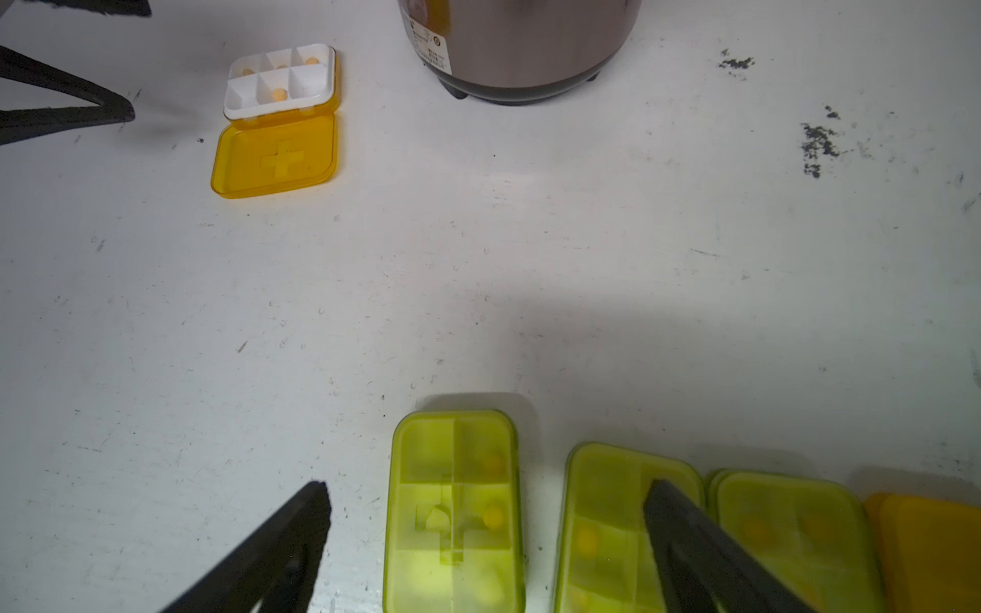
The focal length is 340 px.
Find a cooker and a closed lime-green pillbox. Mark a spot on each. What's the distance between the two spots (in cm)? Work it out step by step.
Cooker: pixel (520, 48), depth: about 21.9 cm
Closed lime-green pillbox: pixel (454, 509), depth: about 17.7 cm
Gap in the image plane: about 25.3 cm
Depth gap = 21.9 - 17.7 = 4.2 cm
Distance = sqrt(gap in the image plane^2 + depth gap^2) = sqrt(25.3^2 + 4.2^2) = 25.6 cm
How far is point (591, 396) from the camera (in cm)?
21.0
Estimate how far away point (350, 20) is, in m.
0.339
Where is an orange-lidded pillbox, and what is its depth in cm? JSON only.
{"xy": [279, 122], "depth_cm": 29.4}
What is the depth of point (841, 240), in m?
0.231
